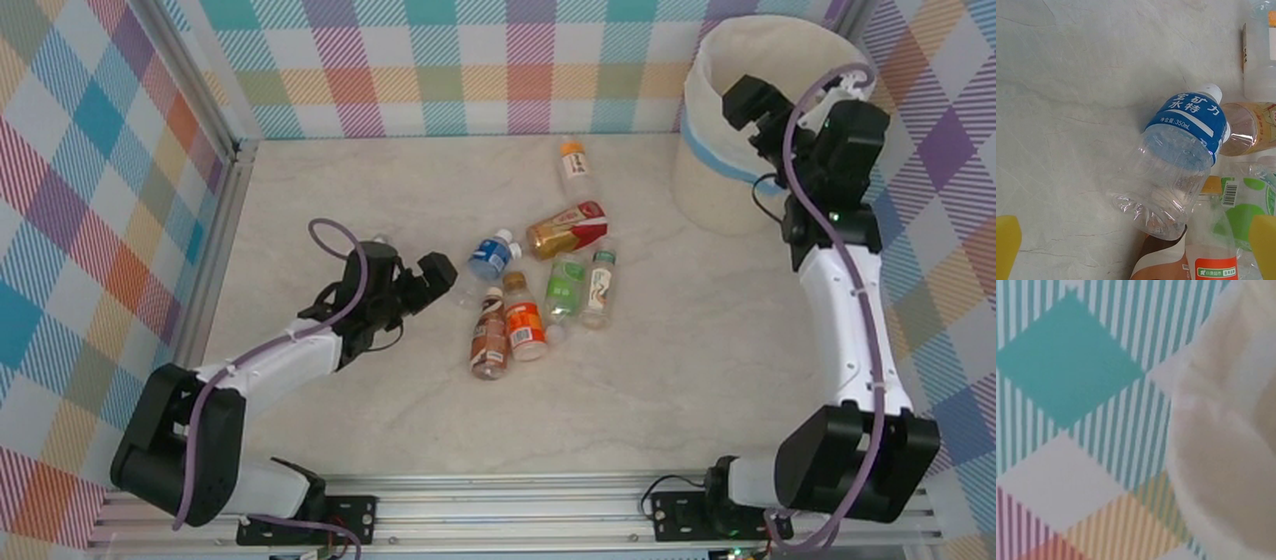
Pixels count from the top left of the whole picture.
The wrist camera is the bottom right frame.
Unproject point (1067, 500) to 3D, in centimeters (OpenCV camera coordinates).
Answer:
(-6.4, 7.5, 51.8)

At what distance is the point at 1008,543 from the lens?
1.800 feet

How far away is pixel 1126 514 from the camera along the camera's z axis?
531mm

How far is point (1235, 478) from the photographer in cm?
27.3

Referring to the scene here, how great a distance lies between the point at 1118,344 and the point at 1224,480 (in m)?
0.20

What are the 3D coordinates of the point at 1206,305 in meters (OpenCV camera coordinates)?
(0.051, -0.083, 0.417)

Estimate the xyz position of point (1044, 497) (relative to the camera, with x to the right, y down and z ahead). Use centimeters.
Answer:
(-8.5, 7.2, 51.6)

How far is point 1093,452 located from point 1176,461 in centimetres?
24.0

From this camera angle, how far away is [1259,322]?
0.34 metres

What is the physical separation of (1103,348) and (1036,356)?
0.05 m

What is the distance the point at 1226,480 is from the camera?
0.875 feet

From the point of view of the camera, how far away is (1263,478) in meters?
0.29

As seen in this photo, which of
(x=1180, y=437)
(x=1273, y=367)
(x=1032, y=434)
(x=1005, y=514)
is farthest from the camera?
(x=1005, y=514)

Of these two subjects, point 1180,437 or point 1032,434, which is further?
point 1032,434

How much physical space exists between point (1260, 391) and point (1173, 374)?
0.12 metres

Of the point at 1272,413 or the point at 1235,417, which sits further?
the point at 1272,413

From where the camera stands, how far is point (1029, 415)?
465mm

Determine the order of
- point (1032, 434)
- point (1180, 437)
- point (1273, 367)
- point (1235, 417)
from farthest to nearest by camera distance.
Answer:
point (1032, 434), point (1273, 367), point (1235, 417), point (1180, 437)

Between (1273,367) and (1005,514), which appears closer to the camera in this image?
(1273,367)

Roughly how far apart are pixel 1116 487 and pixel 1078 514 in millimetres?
49

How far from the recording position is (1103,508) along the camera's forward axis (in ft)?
1.73

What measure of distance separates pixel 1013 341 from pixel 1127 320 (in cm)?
8.7

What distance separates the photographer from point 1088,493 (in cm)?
51.5
